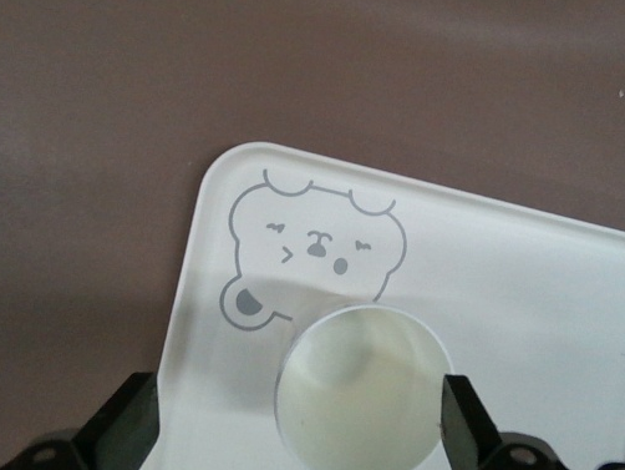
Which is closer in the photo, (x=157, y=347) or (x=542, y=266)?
(x=157, y=347)

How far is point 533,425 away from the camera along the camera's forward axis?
299mm

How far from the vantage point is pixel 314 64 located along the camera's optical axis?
27.6cm

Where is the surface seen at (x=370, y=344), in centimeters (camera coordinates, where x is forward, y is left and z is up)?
(28.2, -3.4, -6.4)

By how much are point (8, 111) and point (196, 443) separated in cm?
20.5

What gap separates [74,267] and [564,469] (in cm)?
24.5

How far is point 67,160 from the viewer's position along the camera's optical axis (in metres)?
0.26

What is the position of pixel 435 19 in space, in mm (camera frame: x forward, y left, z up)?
(283, -74, 130)

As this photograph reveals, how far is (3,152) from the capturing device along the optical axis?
0.844 ft

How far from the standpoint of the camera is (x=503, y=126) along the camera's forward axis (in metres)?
0.29

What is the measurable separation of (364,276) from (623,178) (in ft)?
0.60

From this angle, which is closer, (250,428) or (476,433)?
(476,433)

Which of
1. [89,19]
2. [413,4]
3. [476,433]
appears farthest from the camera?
[413,4]

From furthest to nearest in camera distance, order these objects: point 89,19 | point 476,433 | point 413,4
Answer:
point 413,4 > point 89,19 > point 476,433

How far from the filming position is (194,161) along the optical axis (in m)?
0.27

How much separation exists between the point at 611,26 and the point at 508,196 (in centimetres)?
13.2

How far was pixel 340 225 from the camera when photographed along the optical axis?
27.8 centimetres

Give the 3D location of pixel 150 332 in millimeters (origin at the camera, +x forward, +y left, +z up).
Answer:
(270, 89, -53)

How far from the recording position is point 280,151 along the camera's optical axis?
26.4 centimetres

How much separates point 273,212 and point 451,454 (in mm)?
166

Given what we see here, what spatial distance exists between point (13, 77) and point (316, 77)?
16.2 centimetres

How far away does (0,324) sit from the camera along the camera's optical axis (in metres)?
0.26

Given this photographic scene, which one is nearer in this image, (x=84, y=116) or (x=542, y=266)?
(x=84, y=116)
